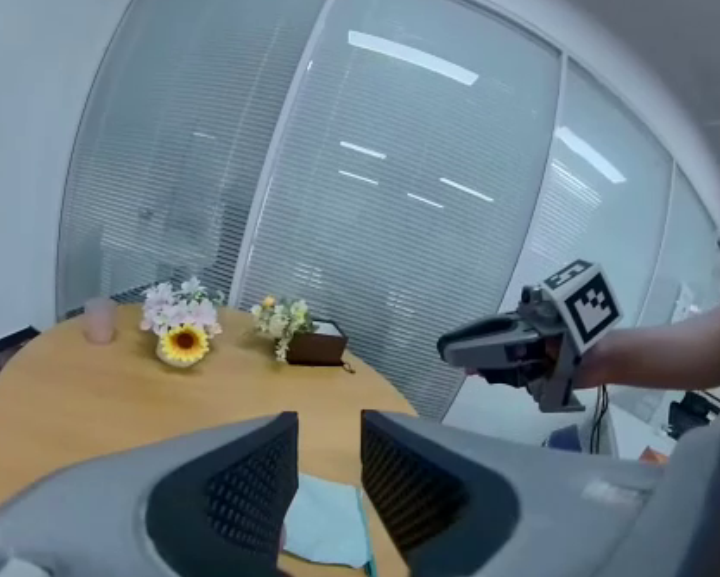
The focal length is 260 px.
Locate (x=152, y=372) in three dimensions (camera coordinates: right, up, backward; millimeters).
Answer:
(-467, -195, -476)

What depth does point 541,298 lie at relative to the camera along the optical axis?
0.890 feet

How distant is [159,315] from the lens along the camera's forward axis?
47.4 centimetres

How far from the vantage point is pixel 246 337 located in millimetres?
812

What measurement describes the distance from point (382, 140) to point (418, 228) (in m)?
0.381

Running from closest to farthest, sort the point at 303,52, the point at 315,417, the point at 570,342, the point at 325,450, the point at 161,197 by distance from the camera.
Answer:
the point at 570,342 → the point at 325,450 → the point at 315,417 → the point at 303,52 → the point at 161,197

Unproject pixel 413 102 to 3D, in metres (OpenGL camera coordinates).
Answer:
(0.229, 0.751, -0.923)

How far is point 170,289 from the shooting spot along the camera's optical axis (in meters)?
0.526

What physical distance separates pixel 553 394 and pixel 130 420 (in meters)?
0.643

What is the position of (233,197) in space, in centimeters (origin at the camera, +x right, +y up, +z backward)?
(-51.1, 37.3, -96.0)

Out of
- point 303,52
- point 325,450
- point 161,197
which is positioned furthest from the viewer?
point 161,197

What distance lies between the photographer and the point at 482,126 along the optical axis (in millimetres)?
963

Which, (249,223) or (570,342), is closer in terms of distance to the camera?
(570,342)

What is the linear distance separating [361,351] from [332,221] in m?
0.567

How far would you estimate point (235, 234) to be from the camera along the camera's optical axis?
99.1 centimetres

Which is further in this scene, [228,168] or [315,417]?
[228,168]

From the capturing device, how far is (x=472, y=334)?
30.6 centimetres

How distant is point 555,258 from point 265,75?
1.540 m

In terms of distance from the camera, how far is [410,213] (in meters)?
1.021

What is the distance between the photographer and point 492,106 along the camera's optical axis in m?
0.944

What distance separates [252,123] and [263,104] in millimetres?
91

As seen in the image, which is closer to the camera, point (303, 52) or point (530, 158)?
point (303, 52)

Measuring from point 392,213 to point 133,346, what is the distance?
3.185ft
